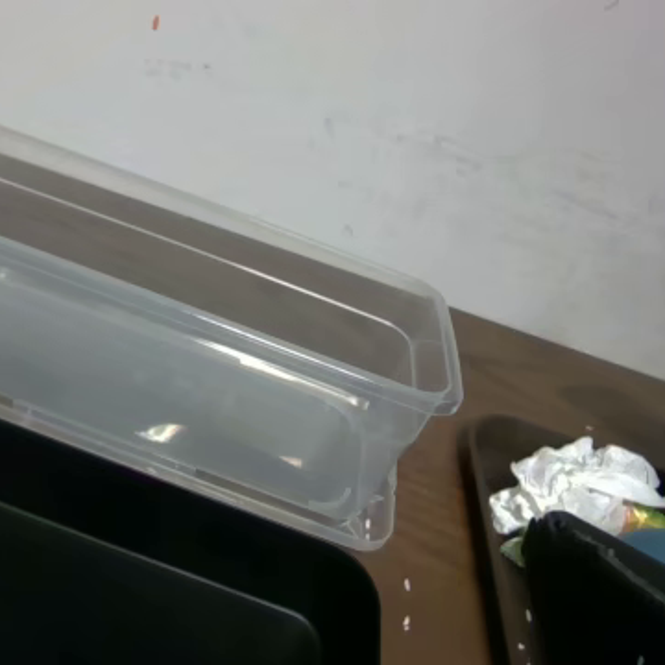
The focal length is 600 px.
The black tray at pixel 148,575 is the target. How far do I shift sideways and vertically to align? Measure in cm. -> The move is 4.6 centimetres to the left and 14.4 centimetres down.
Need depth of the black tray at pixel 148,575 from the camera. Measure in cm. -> The camera is 27.0 centimetres from the black tray at pixel 148,575.
